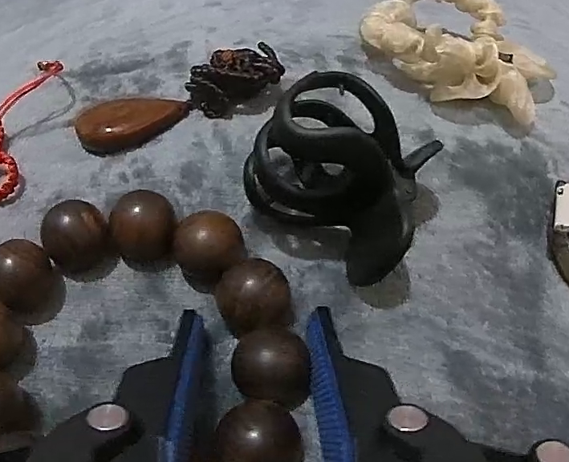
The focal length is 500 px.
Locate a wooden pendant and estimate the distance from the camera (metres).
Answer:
(130, 123), 0.160 metres

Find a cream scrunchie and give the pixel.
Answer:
(451, 47)

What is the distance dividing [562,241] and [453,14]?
150 millimetres

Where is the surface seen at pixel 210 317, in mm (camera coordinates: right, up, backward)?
(-19, -23, -128)

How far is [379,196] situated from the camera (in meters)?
0.125

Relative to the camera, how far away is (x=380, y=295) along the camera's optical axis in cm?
13.3

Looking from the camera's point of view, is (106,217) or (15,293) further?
(106,217)

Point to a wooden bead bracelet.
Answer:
[122, 224]

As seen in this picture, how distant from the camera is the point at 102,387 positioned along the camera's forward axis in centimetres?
11.3

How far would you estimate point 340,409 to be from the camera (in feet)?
0.272

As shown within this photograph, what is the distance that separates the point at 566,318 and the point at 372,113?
0.084 meters

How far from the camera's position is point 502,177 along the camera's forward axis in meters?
0.161

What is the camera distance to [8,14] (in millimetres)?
232

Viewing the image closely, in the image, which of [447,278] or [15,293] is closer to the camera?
[15,293]

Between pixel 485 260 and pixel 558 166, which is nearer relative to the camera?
pixel 485 260

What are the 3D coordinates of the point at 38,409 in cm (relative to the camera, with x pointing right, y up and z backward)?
(-5.9, -4.5, -10.5)

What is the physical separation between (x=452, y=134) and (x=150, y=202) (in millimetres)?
110

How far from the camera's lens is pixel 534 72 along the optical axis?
0.185 m

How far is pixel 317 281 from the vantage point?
0.443 feet

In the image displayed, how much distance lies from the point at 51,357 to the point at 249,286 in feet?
0.181
